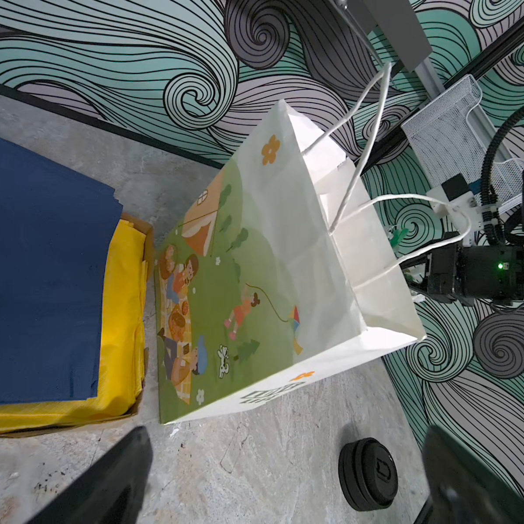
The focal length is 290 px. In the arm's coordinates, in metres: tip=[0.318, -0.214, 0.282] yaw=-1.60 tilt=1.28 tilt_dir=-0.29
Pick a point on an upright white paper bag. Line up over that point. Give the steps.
Upright white paper bag: pixel (260, 280)
Where the gripper would land: (73, 505)
Error right in the image ≈ 0.044 m
Error up in the image ≈ 0.134 m
Image right, in the arm's axes = (cos(yaw), sin(yaw)) = (cos(-1.60), sin(-1.60)) = (-0.029, -1.000)
Image up, in the arm's axes = (-sin(yaw), cos(yaw)) = (1.000, -0.029)
Move = error right × image right + error up × image up = 0.044 × (-0.029, -1.000) + 0.134 × (1.000, -0.029) = (0.133, -0.048) m
Target = tip + move = (0.318, -0.214) + (0.133, -0.048) = (0.451, -0.262) m
Length of the move = √(0.133² + (-0.048)²) = 0.141 m
Lined up before moving (within 0.02 m)? 0.141 ≥ 0.02, so no
